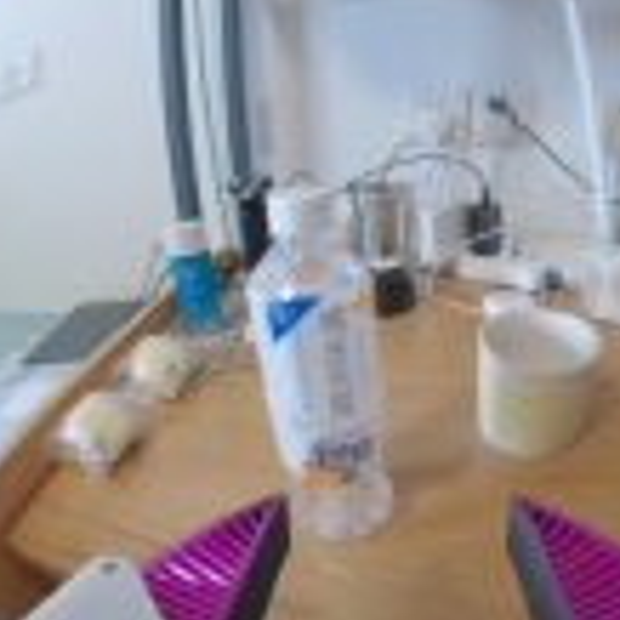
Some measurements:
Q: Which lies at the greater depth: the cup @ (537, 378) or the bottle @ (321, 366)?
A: the cup
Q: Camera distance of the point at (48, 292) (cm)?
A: 97 cm
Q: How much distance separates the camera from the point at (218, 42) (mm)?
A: 632 mm
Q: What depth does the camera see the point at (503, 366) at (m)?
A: 0.30 m
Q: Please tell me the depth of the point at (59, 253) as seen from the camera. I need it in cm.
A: 92 cm
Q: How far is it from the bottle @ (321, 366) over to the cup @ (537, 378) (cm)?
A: 15 cm
